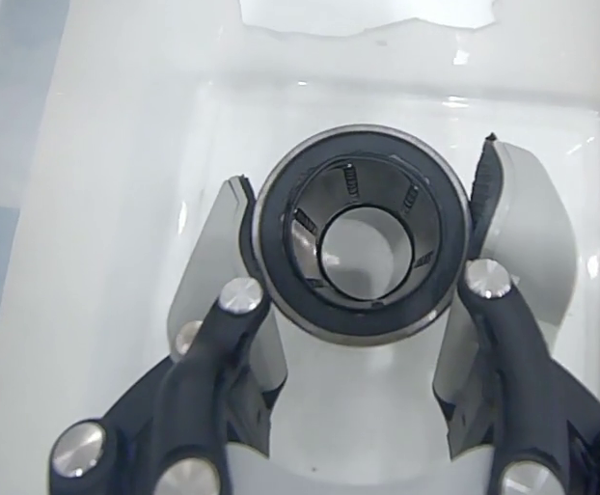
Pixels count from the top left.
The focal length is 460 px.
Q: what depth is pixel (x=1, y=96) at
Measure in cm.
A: 11.1 cm
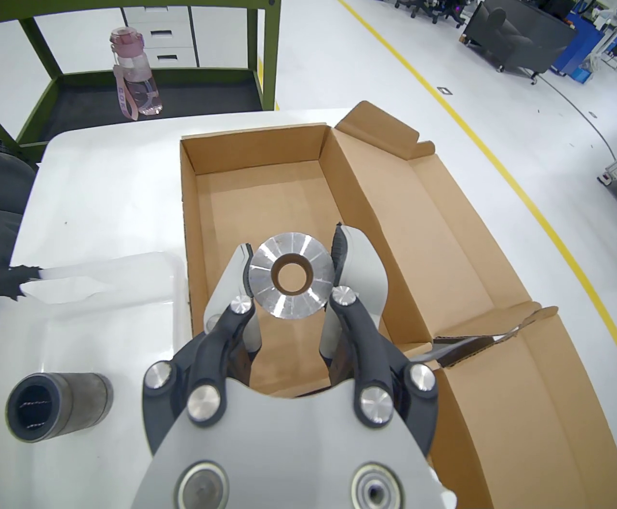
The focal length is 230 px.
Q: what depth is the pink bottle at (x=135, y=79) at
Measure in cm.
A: 60.1 cm
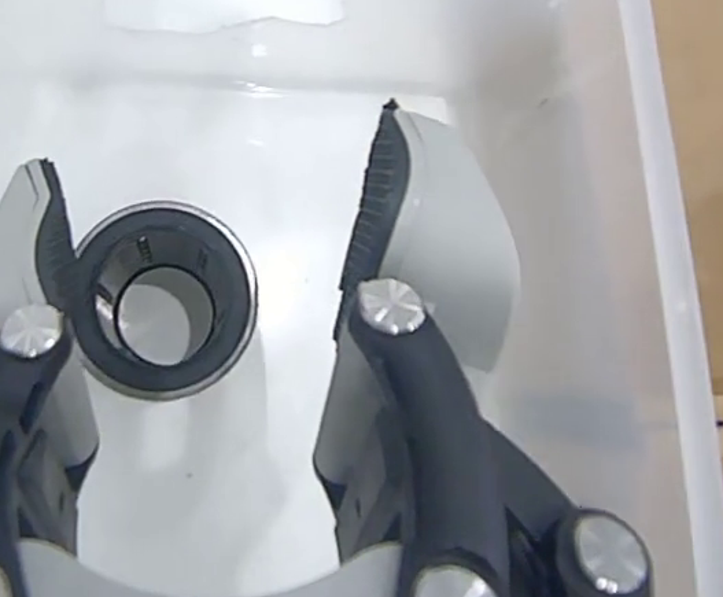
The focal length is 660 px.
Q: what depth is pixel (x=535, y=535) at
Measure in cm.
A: 8.5 cm
